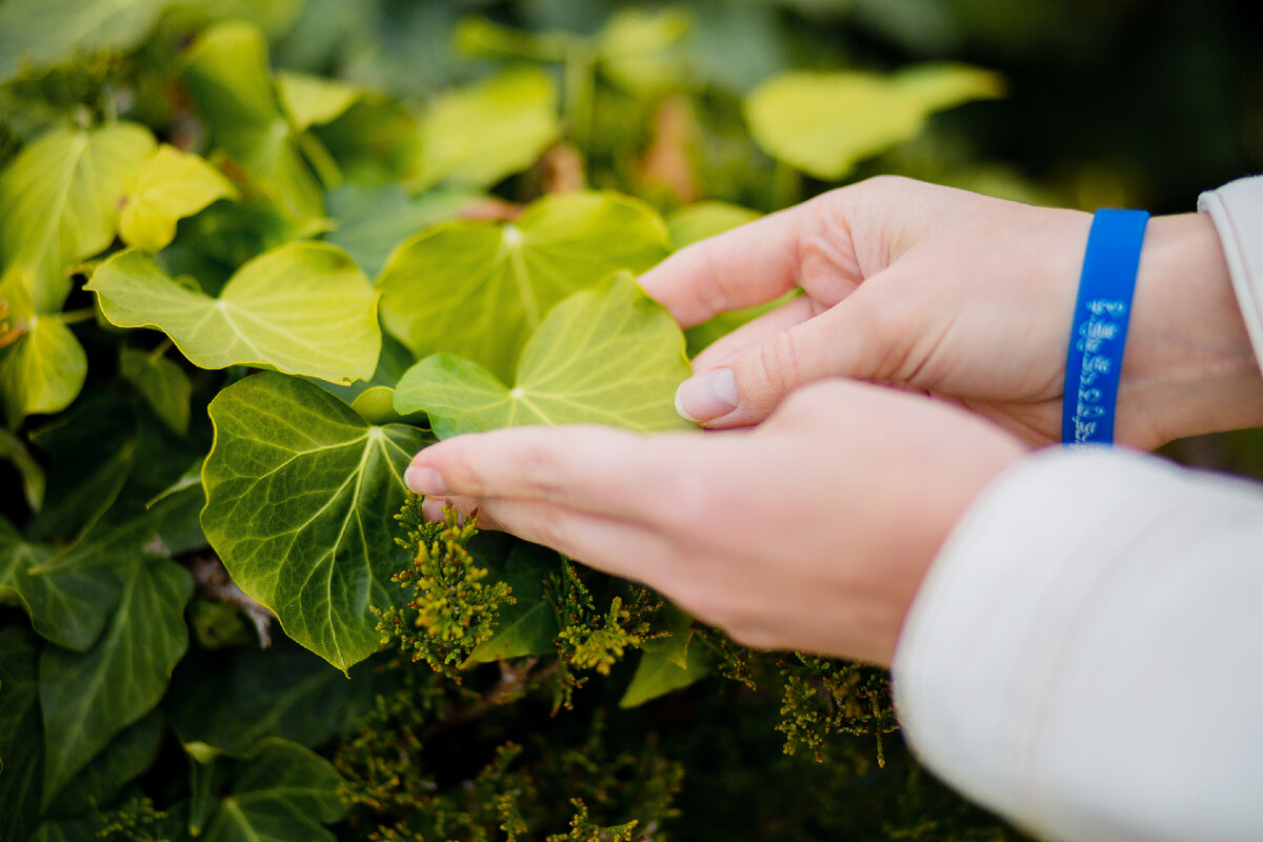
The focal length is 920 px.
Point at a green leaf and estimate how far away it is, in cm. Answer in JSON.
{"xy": [564, 373], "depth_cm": 26.2}
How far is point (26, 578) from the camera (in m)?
0.263
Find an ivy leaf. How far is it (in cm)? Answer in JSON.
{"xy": [308, 508], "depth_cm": 24.3}
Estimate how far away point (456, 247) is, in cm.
28.6
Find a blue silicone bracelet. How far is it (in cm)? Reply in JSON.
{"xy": [1101, 326], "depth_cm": 23.5}
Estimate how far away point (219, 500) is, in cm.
23.1
